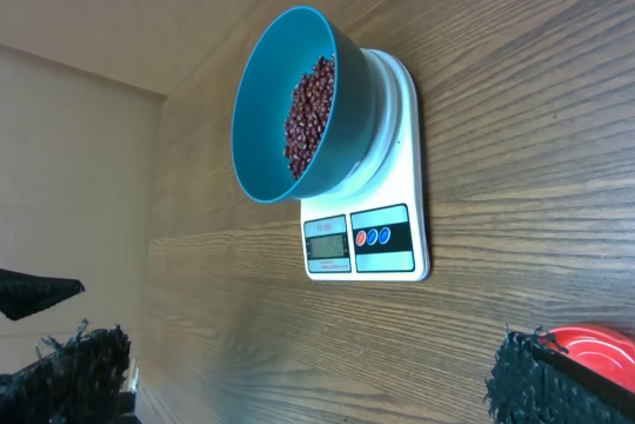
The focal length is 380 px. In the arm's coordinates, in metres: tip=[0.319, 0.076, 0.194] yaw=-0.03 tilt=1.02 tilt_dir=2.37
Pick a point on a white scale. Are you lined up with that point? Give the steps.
White scale: pixel (361, 222)
Where the gripper would land if it went straight down: (584, 312)
Gap right in the picture ≈ -0.162 m
Gap up in the picture ≈ 0.071 m
Picture right, in the arm's axes = (cos(yaw), sin(yaw)) = (cos(-0.03), sin(-0.03)) = (1.000, -0.030)
Picture up, in the arm's axes = (-sin(yaw), cos(yaw)) = (0.030, 1.000)
Move = gap right * picture right + gap up * picture up = -0.162 * (1.000, -0.030) + 0.071 * (0.030, 1.000) = (-0.160, 0.076) m
New position = tip + move = (0.319, 0.076) + (-0.160, 0.076) = (0.159, 0.152) m
Distance to move = sqrt((-0.160)^2 + 0.076^2) = 0.177 m
Lined up (within 0.02 m)? 0.177 >= 0.02, so no
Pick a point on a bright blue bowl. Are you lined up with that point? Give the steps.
Bright blue bowl: pixel (301, 37)
Where the gripper would land if it went straight down: (584, 312)
Gap right in the picture ≈ -0.176 m
Gap up in the picture ≈ 0.238 m
Picture right, in the arm's axes = (cos(yaw), sin(yaw)) = (cos(-0.03), sin(-0.03)) = (1.000, -0.030)
Picture up, in the arm's axes = (-sin(yaw), cos(yaw)) = (0.030, 1.000)
Move = gap right * picture right + gap up * picture up = -0.176 * (1.000, -0.030) + 0.238 * (0.030, 1.000) = (-0.169, 0.243) m
New position = tip + move = (0.319, 0.076) + (-0.169, 0.243) = (0.150, 0.319) m
Distance to move = sqrt((-0.169)^2 + 0.243^2) = 0.296 m
Lined up (within 0.02 m)? 0.296 >= 0.02, so no
